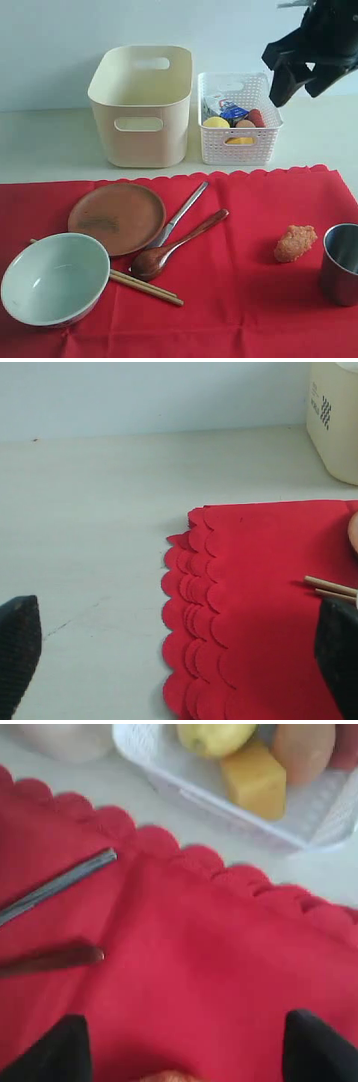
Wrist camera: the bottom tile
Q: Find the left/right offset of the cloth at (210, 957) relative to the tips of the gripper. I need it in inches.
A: 0.9 inches right
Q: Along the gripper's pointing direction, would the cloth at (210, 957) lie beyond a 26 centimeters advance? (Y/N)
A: N
